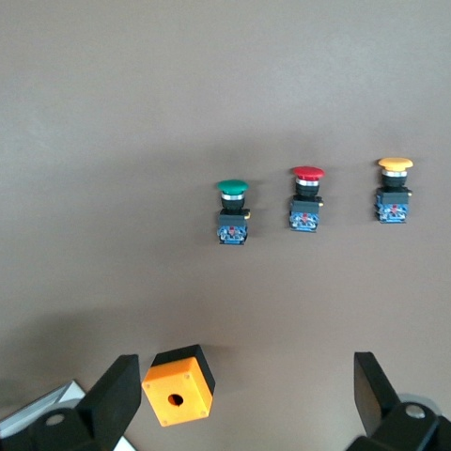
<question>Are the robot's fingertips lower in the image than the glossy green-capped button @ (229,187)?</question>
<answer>yes</answer>
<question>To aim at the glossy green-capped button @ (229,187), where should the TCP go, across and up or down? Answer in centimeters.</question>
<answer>3.6 cm left and 7.5 cm up</answer>
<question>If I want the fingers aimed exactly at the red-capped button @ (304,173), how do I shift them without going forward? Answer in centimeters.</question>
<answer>5.4 cm right and 9.2 cm up</answer>
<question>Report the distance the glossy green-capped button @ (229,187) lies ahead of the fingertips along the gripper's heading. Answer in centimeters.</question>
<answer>28.9 cm</answer>
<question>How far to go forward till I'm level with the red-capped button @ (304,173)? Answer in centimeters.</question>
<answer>28.4 cm</answer>
